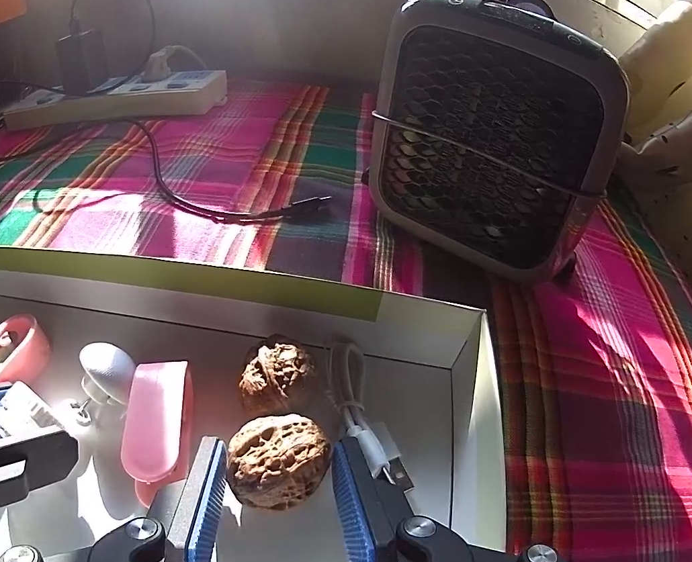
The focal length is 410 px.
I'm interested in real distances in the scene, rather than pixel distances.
**dist the point at (345, 417) to the point at (502, 56)?**
6 inches

**dist the point at (369, 422) to the point at (25, 210)?**
10 inches

**dist the point at (598, 236) to the point at (191, 130)?**
13 inches

**What's the depth of the point at (502, 56) in this frame?**
6 inches

**Which object lies further away from the lens, the point at (369, 422) or the point at (191, 130)?**
the point at (191, 130)

